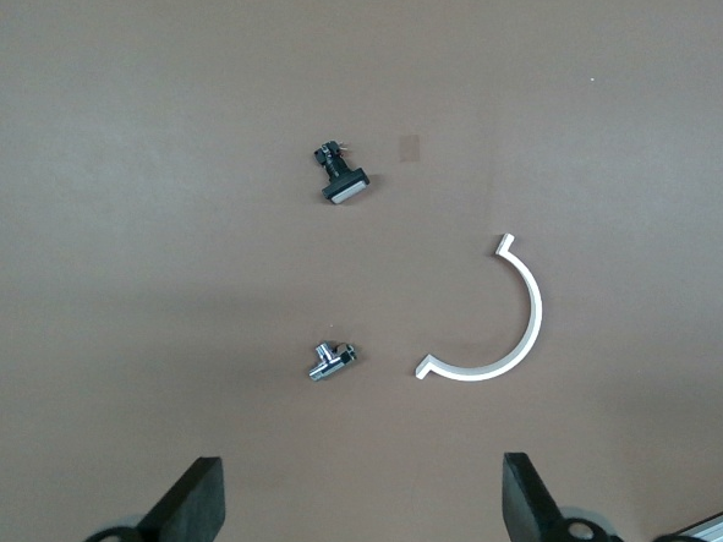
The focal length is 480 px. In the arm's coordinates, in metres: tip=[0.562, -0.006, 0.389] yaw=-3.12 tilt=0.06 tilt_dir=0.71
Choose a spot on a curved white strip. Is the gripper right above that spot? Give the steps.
Curved white strip: at (431, 363)
Going straight down, the gripper lands at: (403, 295)
Gap right in the image: about 0.031 m
Gap up in the image: about -0.080 m
Image right, in the arm's axes = (cos(yaw), sin(yaw)) = (cos(-3.12), sin(-3.12)) = (-1.000, -0.022)
Image up, in the arm's axes = (-sin(yaw), cos(yaw)) = (0.022, -1.000)
Move = gap right * image right + gap up * image up = 0.031 * (-1.000, -0.022) + (-0.080) * (0.022, -1.000) = (-0.033, 0.079) m
Goal = tip + move = (0.562, -0.006) + (-0.033, 0.079) = (0.529, 0.073) m
Distance to move = sqrt((-0.033)^2 + 0.079^2) = 0.086 m
Lined up (within 0.02 m)? 0.086 >= 0.02, so no
